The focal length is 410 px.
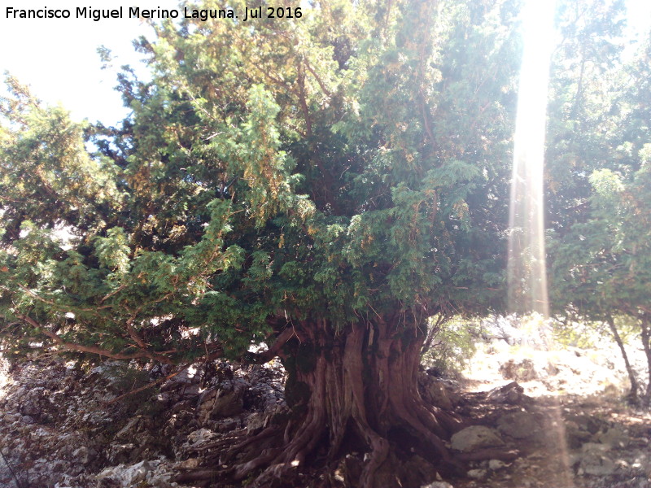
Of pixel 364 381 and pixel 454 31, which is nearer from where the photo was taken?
pixel 454 31

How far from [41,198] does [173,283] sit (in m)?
4.09

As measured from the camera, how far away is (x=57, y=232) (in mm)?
7344

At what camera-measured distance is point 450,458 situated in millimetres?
7207

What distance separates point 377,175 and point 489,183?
6.56 feet

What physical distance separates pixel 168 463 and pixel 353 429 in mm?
3702

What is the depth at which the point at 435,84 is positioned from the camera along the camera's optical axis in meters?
6.77

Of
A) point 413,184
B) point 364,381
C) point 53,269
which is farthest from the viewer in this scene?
point 364,381

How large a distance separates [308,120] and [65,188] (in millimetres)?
4247

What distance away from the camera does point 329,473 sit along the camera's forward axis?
6.55 meters

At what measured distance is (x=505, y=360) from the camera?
707 inches

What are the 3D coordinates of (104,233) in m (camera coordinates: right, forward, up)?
(-4.09, 7.68, 0.19)

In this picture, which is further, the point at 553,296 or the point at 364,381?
the point at 364,381

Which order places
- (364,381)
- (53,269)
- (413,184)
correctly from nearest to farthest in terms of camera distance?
(53,269)
(413,184)
(364,381)

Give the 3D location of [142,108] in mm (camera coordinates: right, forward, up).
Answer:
(-2993, 6793, 2220)

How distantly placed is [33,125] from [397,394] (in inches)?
323

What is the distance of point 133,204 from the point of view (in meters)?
7.27

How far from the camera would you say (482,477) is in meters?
6.55

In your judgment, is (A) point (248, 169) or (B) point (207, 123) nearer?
(A) point (248, 169)

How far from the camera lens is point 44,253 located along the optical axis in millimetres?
5734

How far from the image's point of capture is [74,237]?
7727 mm

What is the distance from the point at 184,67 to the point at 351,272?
4694mm

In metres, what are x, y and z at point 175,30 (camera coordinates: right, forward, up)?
(-3.02, 8.35, 4.30)
